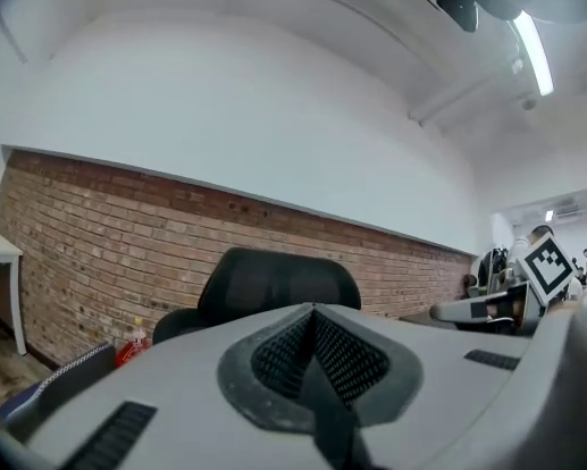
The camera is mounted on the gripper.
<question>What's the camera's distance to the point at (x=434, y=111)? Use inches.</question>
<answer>45 in</answer>
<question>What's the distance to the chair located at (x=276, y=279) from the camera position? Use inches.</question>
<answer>14 in</answer>
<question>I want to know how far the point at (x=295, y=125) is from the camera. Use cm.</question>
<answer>89 cm</answer>
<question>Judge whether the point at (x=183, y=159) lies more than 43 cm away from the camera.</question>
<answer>yes</answer>
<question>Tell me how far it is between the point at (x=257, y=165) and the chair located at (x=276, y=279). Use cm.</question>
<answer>65 cm</answer>
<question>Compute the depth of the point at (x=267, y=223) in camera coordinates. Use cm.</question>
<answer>94 cm</answer>
